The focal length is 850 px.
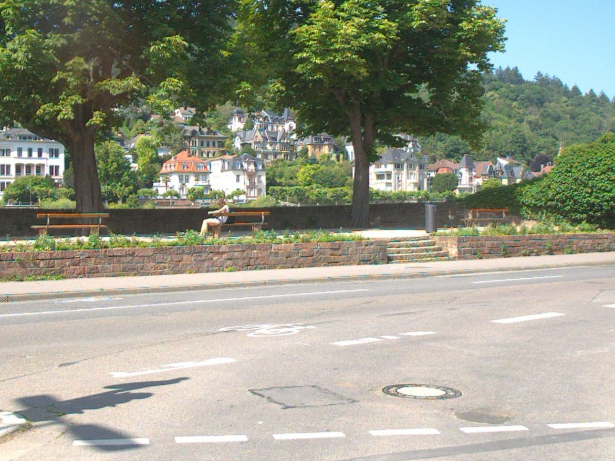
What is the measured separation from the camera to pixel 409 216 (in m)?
37.1

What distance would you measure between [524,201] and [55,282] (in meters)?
21.8

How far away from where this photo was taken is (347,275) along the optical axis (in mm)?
21317

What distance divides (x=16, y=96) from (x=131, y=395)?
20.2 metres

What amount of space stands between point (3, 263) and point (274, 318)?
9206mm

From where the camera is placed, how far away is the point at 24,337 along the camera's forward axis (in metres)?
10.4

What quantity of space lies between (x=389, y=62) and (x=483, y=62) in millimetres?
3955

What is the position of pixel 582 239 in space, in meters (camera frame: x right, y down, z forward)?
(9.87, 0.32, 31.45)

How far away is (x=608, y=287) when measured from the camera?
56.0ft

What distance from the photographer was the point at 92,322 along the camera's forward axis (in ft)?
38.5

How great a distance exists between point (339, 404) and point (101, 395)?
6.73ft

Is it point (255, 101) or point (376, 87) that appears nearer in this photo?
point (255, 101)

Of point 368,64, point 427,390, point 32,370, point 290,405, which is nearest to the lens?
point 290,405

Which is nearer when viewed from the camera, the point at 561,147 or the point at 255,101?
the point at 255,101

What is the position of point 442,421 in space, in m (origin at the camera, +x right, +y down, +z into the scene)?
(1.03, 1.40, 6.64)

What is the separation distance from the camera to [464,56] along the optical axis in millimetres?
32006

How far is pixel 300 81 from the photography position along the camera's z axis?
35137 millimetres

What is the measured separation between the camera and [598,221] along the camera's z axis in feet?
112

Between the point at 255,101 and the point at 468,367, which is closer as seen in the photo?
the point at 468,367

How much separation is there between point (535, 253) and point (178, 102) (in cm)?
1319

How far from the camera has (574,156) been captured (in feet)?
111

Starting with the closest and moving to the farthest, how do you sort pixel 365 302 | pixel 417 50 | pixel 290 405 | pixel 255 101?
pixel 290 405, pixel 365 302, pixel 255 101, pixel 417 50

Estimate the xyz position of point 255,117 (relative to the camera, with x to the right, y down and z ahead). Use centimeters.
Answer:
(-175, -359, 2830)
